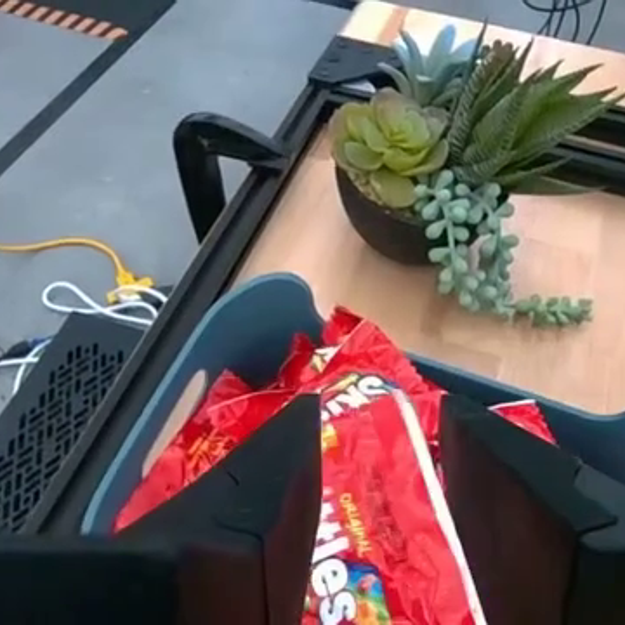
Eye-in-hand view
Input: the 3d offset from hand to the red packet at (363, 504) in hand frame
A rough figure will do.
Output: Left: 0 centimeters, then down: 5 centimeters, then forward: 4 centimeters.
